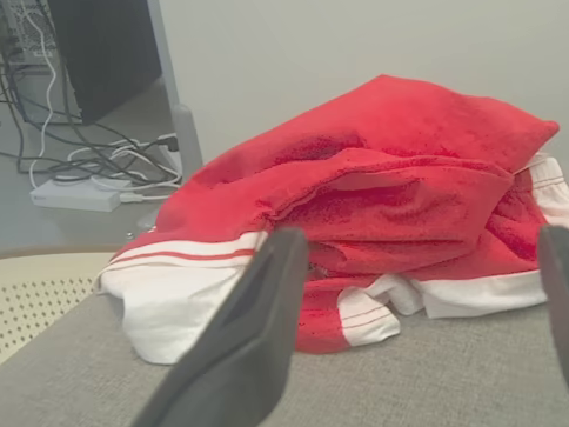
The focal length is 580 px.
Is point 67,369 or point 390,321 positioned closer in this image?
point 390,321

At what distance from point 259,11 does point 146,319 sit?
66.8 centimetres

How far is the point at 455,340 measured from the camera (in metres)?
0.274

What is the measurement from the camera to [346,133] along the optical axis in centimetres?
30.0

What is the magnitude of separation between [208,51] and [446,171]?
0.758 metres

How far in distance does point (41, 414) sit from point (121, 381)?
3.7 centimetres

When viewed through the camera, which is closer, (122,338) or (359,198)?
(359,198)

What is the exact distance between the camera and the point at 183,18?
94.9 centimetres

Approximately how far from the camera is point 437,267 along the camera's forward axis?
282mm

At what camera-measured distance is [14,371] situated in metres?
0.344

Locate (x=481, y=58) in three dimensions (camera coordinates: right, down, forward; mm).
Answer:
(257, -207, 724)

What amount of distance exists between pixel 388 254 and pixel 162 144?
110.7 centimetres

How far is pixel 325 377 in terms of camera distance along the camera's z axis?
272mm

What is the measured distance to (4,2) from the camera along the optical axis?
56.30 inches

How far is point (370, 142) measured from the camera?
286mm

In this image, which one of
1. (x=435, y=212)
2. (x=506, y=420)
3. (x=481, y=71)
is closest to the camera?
(x=506, y=420)

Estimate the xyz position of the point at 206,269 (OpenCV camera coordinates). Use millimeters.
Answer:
(-36, 28, 307)
